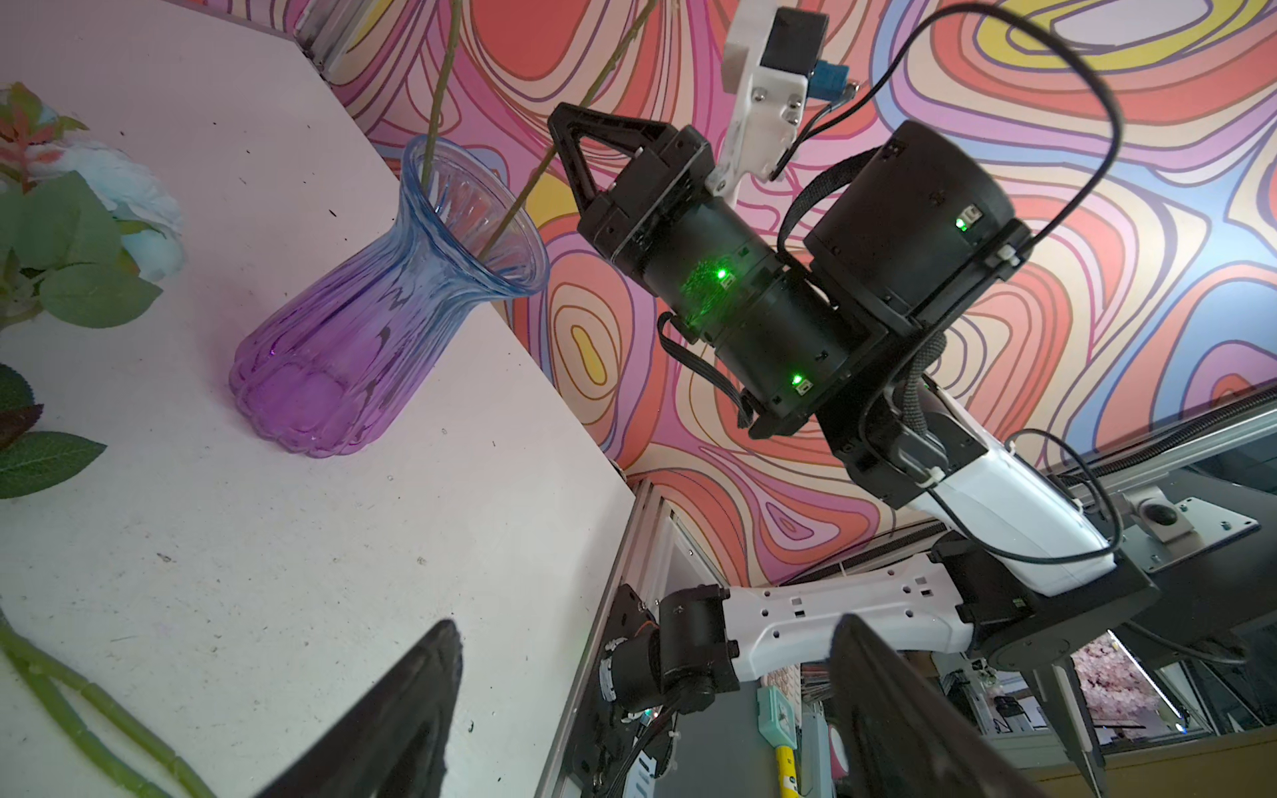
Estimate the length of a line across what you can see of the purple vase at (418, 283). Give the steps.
Real size ≈ 22.6 cm
Edge pixels: (283, 446), (501, 185)
Apparent size = √((501 - 283)² + (446 - 185)²) = 340 px
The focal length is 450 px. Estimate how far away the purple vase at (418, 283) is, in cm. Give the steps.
Distance from the camera = focal length · real size / apparent size = 450 · 22.6 / 340 = 29.9 cm
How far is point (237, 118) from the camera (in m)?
0.425
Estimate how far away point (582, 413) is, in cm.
72.7
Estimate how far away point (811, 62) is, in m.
0.212
